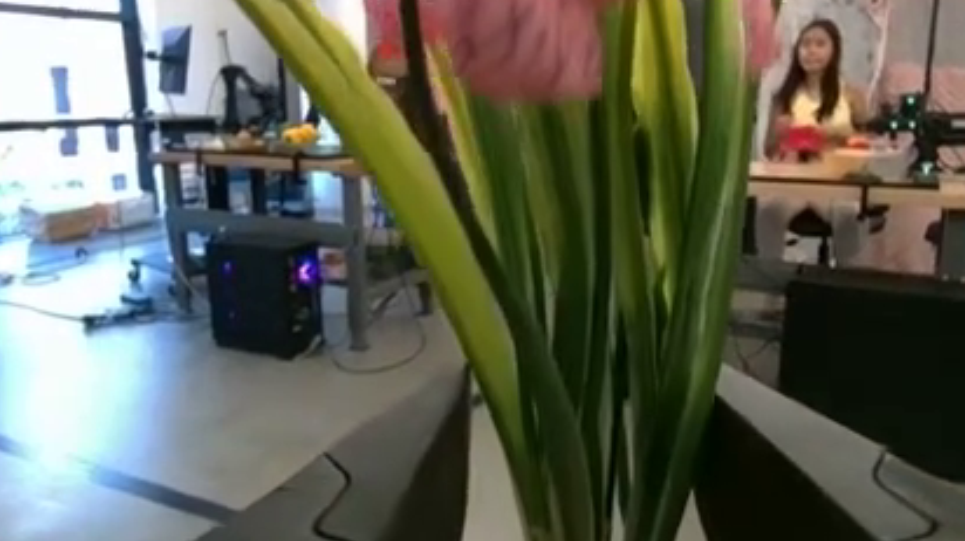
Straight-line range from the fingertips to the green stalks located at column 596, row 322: 2 cm.
